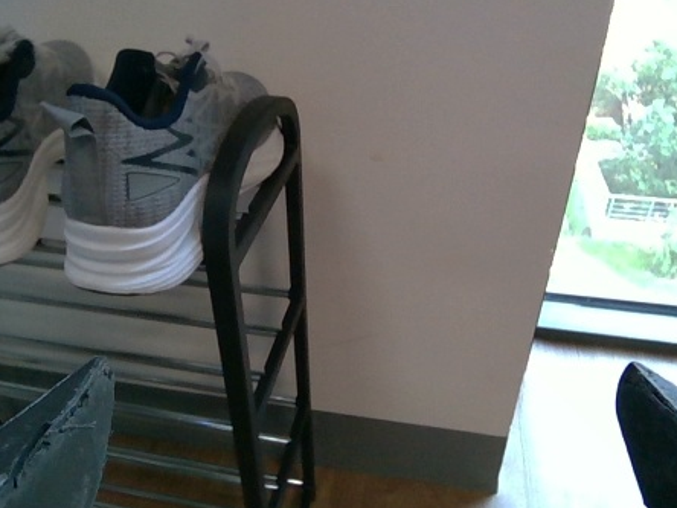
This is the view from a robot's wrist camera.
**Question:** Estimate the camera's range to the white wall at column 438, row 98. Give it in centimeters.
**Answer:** Approx. 55 centimeters.

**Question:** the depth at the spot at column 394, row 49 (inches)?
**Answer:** Approx. 21 inches.

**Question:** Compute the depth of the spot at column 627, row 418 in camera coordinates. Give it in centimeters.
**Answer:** Approx. 10 centimeters.

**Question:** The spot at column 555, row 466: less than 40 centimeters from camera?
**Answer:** No.

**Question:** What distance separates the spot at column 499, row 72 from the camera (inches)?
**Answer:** Approx. 21 inches.

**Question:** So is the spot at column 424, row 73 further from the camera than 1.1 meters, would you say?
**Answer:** No.

